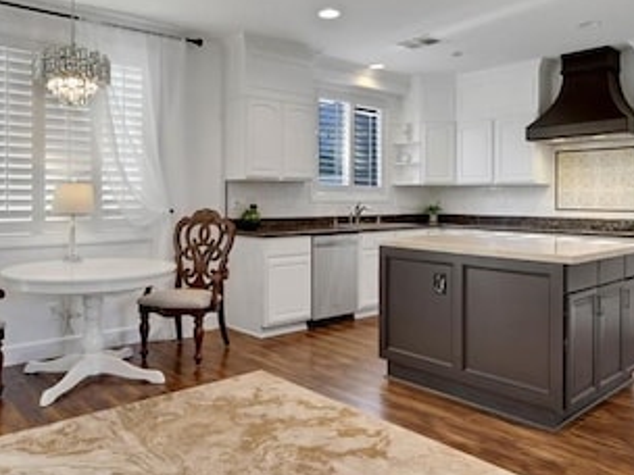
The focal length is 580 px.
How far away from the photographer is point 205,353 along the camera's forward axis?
15.1 feet

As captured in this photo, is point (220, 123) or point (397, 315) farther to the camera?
point (220, 123)

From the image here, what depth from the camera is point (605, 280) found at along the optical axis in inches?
137

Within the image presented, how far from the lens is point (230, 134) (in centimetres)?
522

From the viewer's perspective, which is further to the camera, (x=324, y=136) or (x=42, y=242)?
(x=324, y=136)

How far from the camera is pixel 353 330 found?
547 centimetres

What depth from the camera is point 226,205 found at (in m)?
5.37

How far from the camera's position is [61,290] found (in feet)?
10.9

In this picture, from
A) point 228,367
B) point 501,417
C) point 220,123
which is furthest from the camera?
point 220,123

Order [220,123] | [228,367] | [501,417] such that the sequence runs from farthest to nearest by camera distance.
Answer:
[220,123] → [228,367] → [501,417]

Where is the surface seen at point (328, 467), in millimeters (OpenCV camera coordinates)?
(48, 1030, 2719)

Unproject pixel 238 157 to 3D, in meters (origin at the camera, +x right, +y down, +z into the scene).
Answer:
(-0.70, -0.73, 5.16)

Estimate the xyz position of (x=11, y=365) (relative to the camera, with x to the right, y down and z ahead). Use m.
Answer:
(-2.17, 0.90, 4.14)

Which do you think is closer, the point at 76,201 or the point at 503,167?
the point at 76,201

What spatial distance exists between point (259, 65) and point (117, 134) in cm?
143

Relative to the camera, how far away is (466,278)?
3527 millimetres

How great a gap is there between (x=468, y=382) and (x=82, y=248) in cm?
299

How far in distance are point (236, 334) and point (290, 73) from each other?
2459 millimetres

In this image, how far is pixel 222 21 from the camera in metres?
4.69

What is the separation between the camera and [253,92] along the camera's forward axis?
5.15 metres

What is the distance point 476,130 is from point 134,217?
3.92 meters

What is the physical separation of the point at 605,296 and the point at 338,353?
6.55 feet

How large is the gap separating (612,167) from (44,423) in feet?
17.9
